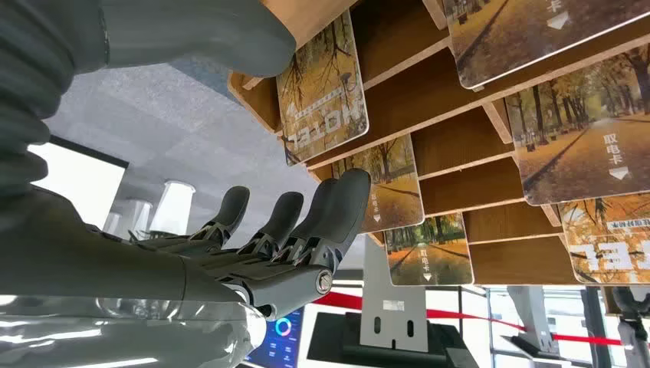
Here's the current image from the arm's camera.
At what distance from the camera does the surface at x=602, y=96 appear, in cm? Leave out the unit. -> 9.5
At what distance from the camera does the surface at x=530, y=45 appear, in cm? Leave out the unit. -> 7.6
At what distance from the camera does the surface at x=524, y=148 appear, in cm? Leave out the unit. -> 10.5
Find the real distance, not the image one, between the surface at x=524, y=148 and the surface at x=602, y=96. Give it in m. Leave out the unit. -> 0.024
